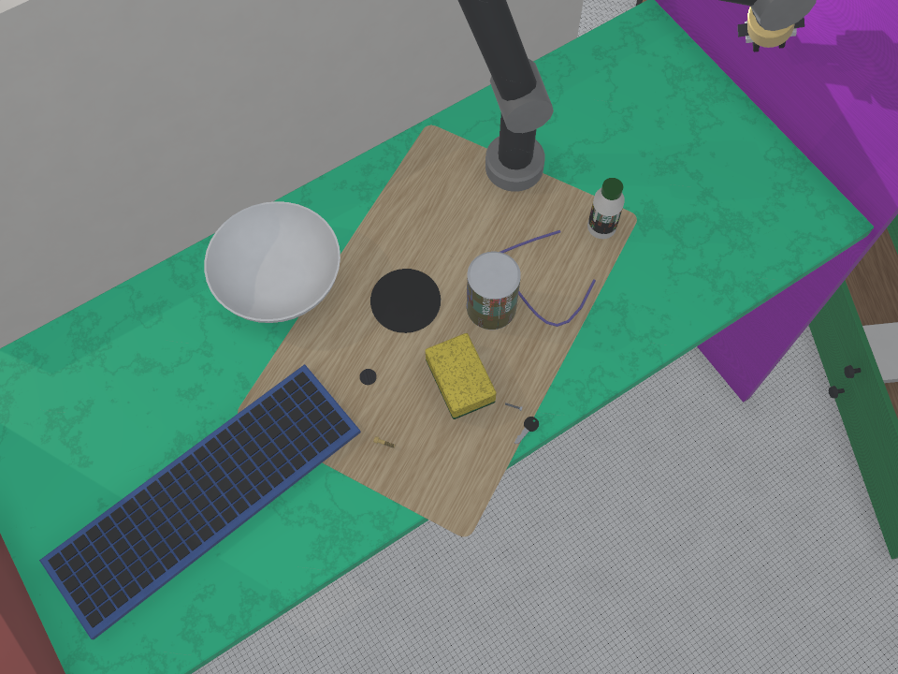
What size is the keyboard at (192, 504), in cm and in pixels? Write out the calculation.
Actual span ≈ 43.2 cm
Edge pixels: (65, 600), (333, 399)
Span in the image = √((333 - 65)² + (600 - 399)²) = 335 px
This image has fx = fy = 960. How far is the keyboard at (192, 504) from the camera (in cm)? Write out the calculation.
Distance from the camera = focal length · actual span / span in the image = 960 · 43.2 / 335 = 123.8 cm
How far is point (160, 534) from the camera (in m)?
1.272
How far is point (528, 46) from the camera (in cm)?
191.9
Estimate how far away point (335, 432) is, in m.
1.326
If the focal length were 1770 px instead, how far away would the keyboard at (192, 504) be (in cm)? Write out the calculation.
Distance from the camera = focal length · actual span / span in the image = 1770 · 43.2 / 335 = 228.3 cm
